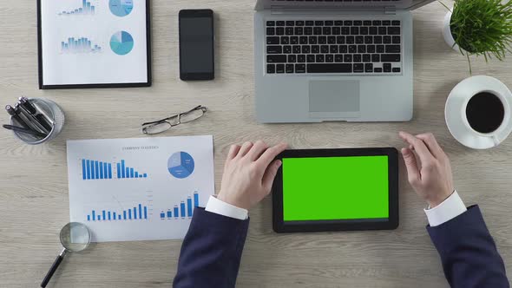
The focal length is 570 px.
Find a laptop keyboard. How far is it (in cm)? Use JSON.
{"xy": [335, 46], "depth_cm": 113.9}
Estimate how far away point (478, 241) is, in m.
1.097
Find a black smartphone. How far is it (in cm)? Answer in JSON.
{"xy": [196, 44], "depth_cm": 114.4}
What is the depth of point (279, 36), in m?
1.134
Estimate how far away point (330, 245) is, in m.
1.168
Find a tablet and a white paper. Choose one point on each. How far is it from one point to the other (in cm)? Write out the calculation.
Tablet: at (336, 190), depth ≈ 116.1 cm
White paper: at (139, 187), depth ≈ 115.9 cm
Offset in the image plane ≈ 40.1 cm
Depth offset = 116.1 − 115.9 = 0.2 cm
Distance = √(offset in the image plane² + depth offset²) = √(40.1² + 0.2²) = 40.1 cm
